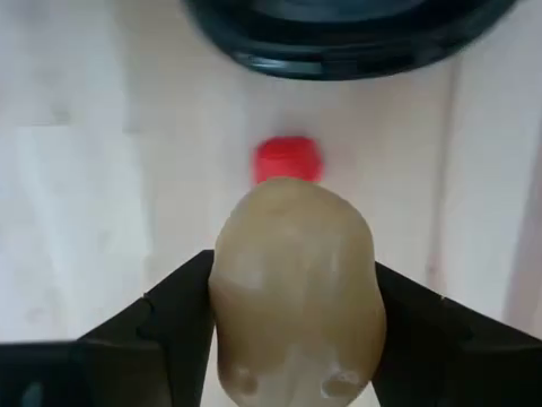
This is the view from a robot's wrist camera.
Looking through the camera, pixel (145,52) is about 8.6 in away.
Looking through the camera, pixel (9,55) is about 9.2 in away.
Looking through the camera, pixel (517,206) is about 7.9 in away.
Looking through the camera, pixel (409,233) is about 8.5 in away.
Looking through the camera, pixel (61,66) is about 9.1 in away.
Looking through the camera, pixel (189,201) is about 9.4 in away.
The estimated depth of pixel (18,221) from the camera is 10.4 in.
